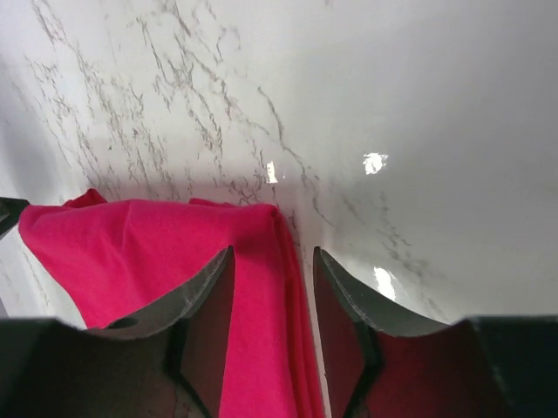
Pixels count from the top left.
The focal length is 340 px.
The Euclidean distance from the gripper fingertips to the red cloth at (x=117, y=254) is 4in.
